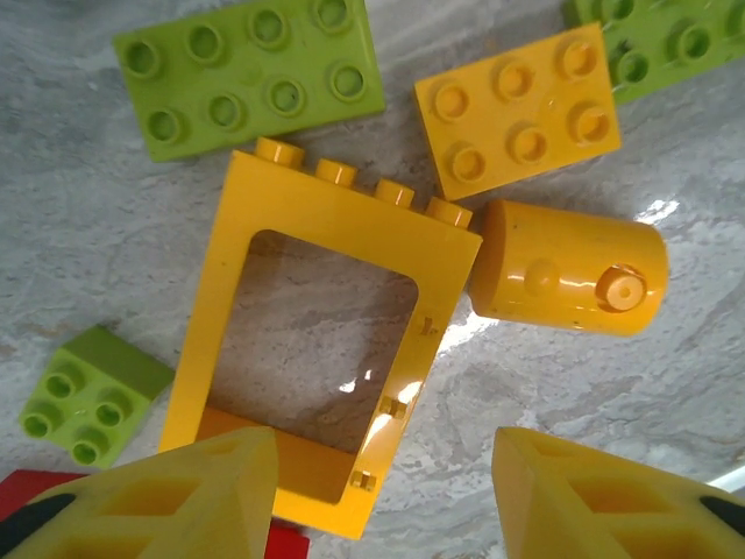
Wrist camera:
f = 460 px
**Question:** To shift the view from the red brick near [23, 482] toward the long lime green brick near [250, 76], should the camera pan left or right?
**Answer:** right

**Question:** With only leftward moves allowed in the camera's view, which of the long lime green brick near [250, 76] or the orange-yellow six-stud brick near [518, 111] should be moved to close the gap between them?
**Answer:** the orange-yellow six-stud brick

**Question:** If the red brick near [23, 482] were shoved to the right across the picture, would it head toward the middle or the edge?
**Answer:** the middle

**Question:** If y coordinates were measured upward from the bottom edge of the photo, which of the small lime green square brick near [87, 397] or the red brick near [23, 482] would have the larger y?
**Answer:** the small lime green square brick

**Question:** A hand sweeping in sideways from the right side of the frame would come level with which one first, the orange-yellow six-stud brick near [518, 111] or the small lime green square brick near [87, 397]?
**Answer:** the orange-yellow six-stud brick

